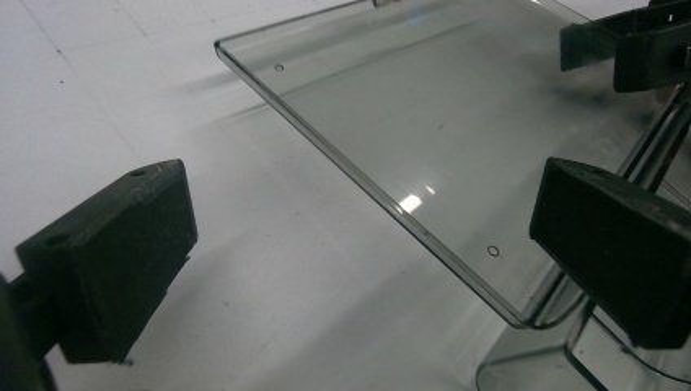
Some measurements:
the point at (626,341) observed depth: 13.3 centimeters
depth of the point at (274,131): 13.7 centimeters
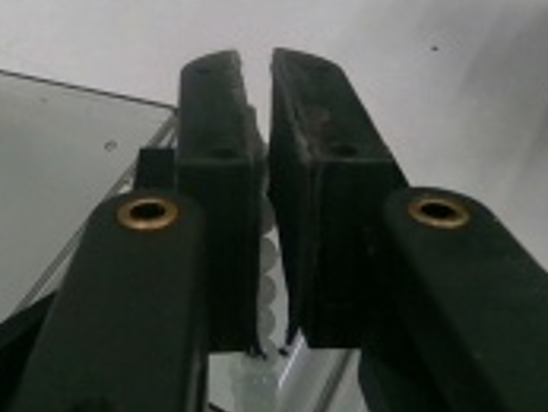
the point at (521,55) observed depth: 28.4 centimeters
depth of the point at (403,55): 27.5 centimeters
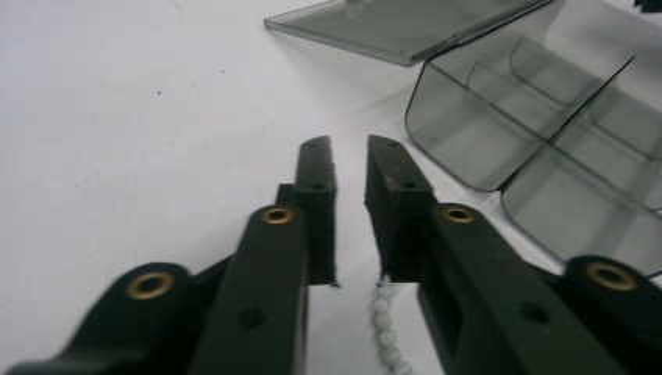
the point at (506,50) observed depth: 22.6 centimeters
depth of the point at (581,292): 5.8 centimeters
